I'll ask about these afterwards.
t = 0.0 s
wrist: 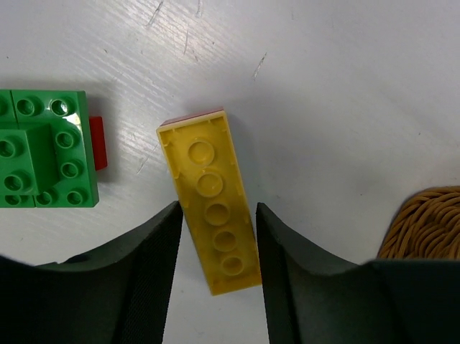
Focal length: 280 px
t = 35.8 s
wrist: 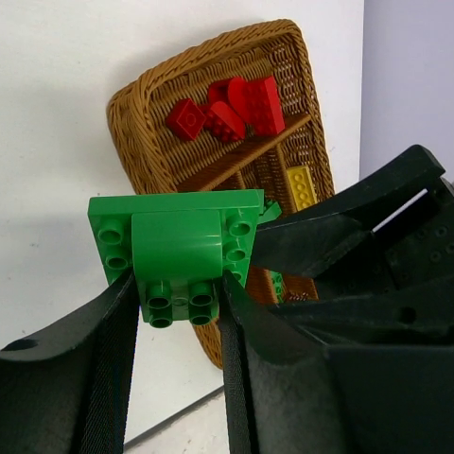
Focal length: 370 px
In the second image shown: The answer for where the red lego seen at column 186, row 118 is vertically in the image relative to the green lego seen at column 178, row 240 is up.
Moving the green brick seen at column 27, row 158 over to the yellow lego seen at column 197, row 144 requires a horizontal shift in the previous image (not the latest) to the right.
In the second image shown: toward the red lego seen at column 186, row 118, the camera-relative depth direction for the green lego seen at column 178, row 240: farther
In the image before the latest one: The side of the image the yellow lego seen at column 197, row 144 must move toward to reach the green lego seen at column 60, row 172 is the left.
